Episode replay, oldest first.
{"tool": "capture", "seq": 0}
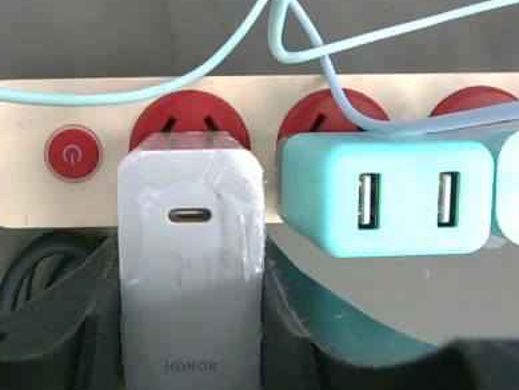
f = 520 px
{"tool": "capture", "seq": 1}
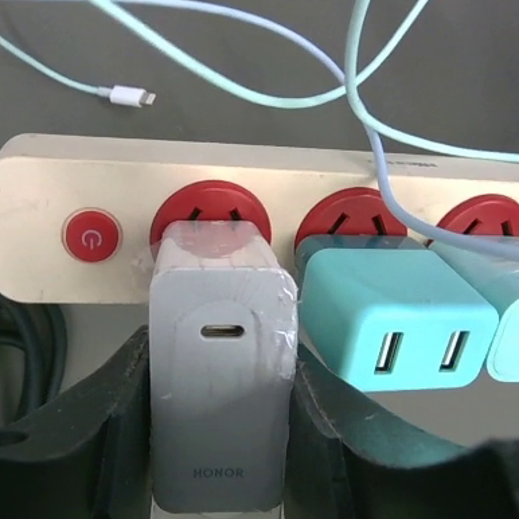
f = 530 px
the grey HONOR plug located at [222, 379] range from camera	10.7 cm
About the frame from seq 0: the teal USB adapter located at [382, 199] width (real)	2.6 cm
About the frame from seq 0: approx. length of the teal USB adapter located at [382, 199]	5.0 cm
